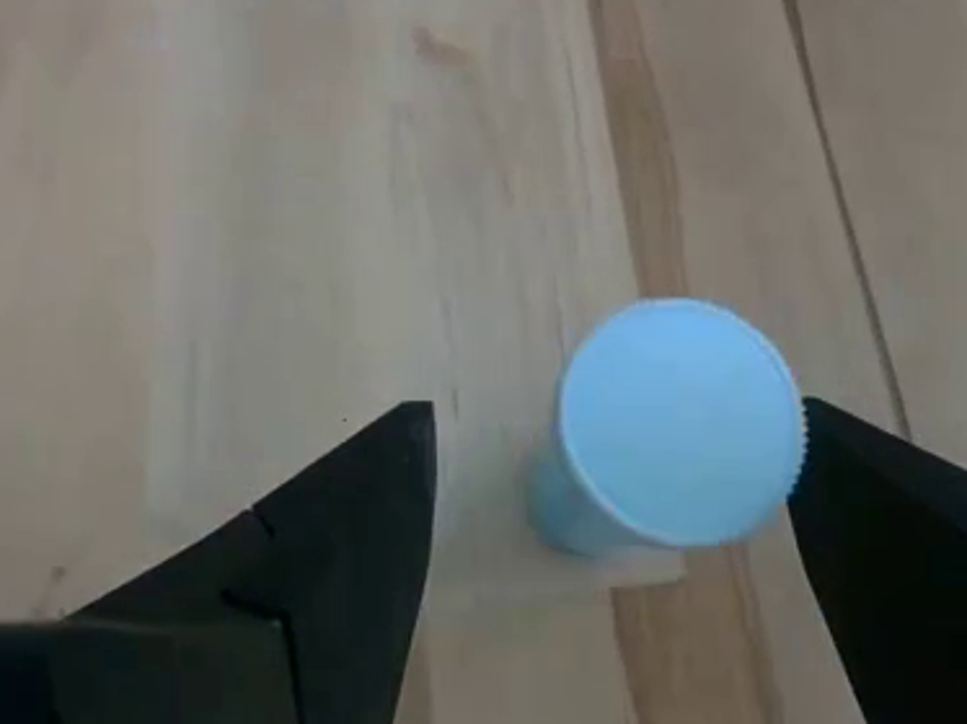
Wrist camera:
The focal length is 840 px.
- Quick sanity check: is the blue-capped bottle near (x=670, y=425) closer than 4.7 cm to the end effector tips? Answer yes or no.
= Yes.
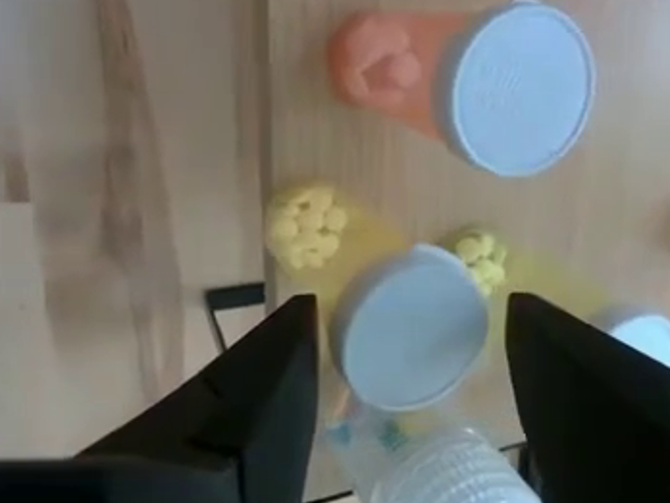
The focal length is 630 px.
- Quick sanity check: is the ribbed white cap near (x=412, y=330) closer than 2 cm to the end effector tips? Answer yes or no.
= Yes.
